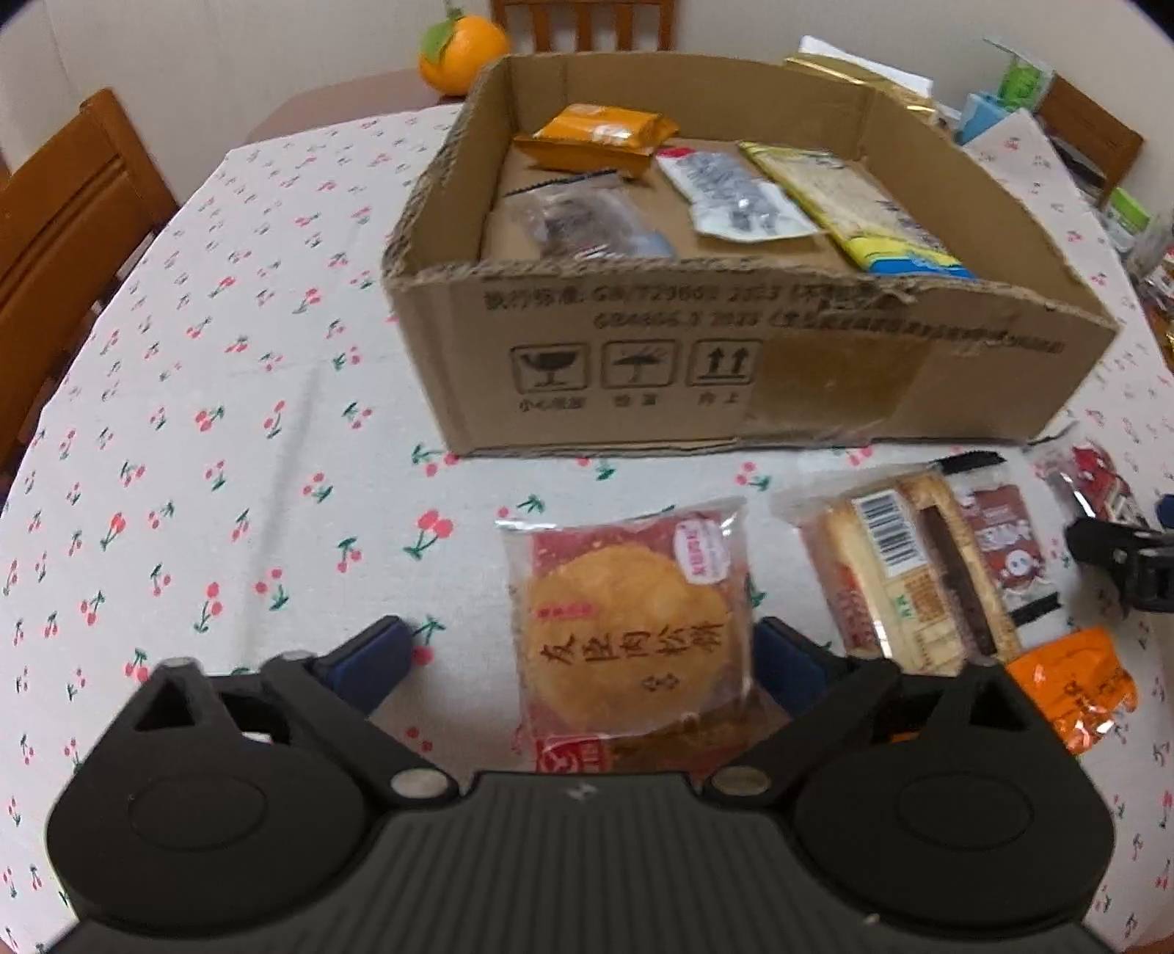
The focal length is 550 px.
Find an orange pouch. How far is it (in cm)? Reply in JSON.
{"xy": [599, 136], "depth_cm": 23.0}
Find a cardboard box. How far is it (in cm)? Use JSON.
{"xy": [734, 382], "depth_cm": 15.1}
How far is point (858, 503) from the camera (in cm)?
15.1
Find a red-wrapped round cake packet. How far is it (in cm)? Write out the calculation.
Location: (632, 632)
Opposite edges: (517, 657), (751, 630)
Size in the image = √((751 − 517)² + (657 − 630)²) = 236 px
True size ≈ 6.0 cm
Distance = focal length × true size / size in the image = 550 × 6.0 / 236 = 14.0 cm
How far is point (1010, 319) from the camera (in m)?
0.12
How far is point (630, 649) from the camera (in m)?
0.13
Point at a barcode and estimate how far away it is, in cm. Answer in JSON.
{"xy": [887, 530], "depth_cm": 14.6}
